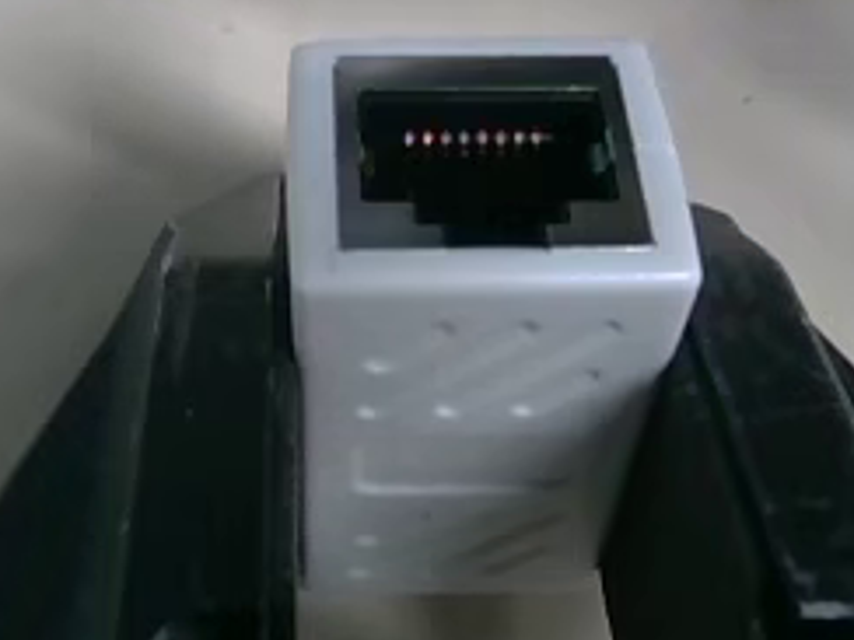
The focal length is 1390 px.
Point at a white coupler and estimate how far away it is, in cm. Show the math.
Position in the image: (474, 340)
Edges: (292, 322), (691, 306)
Span in the image = √((691 - 292)² + (322 - 306)²) = 399 px
Physical span ≈ 2.1 cm
Depth = focal length · physical span / span in the image = 1390 · 2.1 / 399 = 7.3 cm
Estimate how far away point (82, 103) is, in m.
0.113
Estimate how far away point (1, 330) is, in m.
0.102
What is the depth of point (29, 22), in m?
0.116
